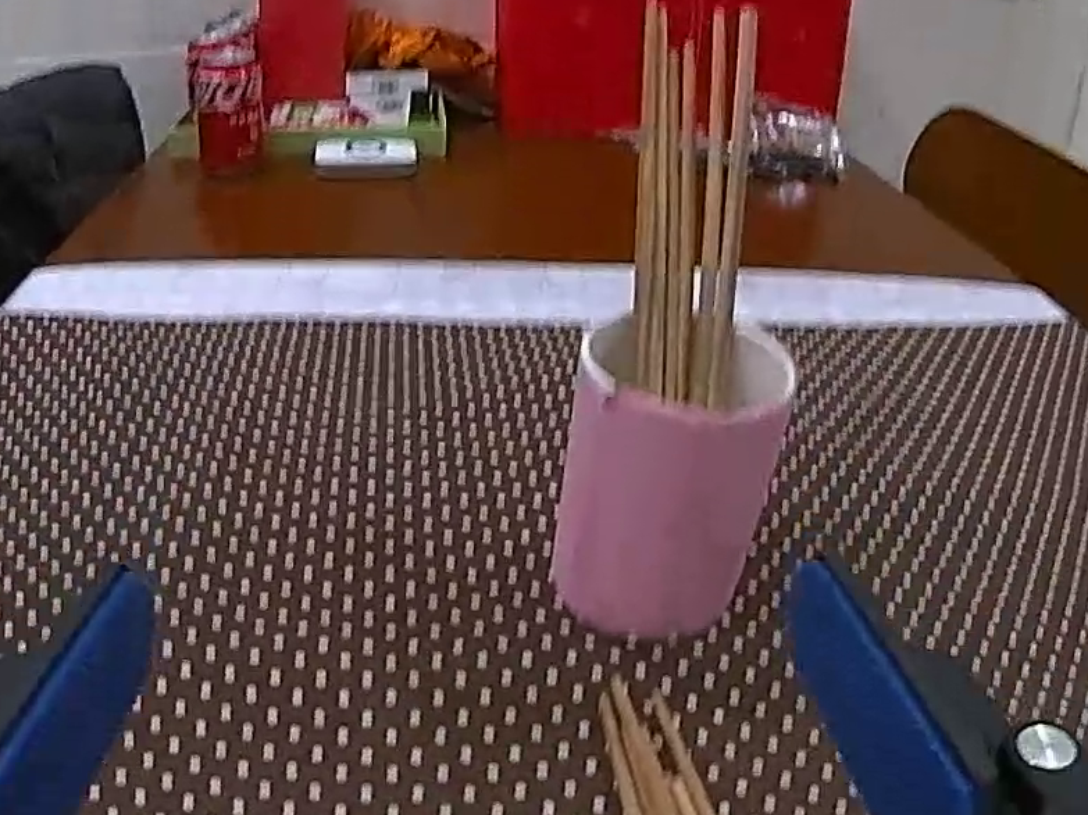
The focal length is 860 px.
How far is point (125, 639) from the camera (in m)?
0.10
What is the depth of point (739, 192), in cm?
32.8
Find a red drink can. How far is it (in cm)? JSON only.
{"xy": [224, 74], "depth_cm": 75.4}
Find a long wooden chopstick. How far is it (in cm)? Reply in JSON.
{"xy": [617, 751], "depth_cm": 27.0}
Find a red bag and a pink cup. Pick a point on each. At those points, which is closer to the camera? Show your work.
Red bag: pixel (571, 18), depth ≈ 88.7 cm
Pink cup: pixel (664, 488), depth ≈ 28.5 cm
Compare the depths: 28.5 < 88.7
Closer: pink cup
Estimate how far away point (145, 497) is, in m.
0.38
